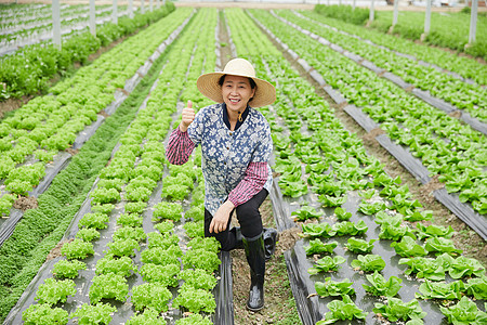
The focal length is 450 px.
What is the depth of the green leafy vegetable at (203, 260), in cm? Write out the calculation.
Edges: (182, 256), (220, 263)
Actual span ≈ 38.0 cm
Span in the image = √((220 − 182)² + (263 − 256)²) = 39 px
Depth = focal length × actual span / span in the image = 450 × 38.0 / 39 = 438.5 cm
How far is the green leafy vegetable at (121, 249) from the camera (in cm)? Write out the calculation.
Edges: (107, 247), (139, 246)
Actual span ≈ 32.2 cm
Span in the image = √((139 − 107)² + (247 − 246)²) = 32 px
Depth = focal length × actual span / span in the image = 450 × 32.2 / 32 = 452.8 cm
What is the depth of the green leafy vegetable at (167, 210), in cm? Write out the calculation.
Edges: (152, 211), (182, 211)
Actual span ≈ 35.3 cm
Span in the image = 182 − 152 = 30 px
Depth = focal length × actual span / span in the image = 450 × 35.3 / 30 = 529.5 cm
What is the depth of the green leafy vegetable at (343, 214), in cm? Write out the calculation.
Edges: (334, 214), (351, 214)
Actual span ≈ 20.8 cm
Span in the image = 351 − 334 = 17 px
Depth = focal length × actual span / span in the image = 450 × 20.8 / 17 = 550.6 cm
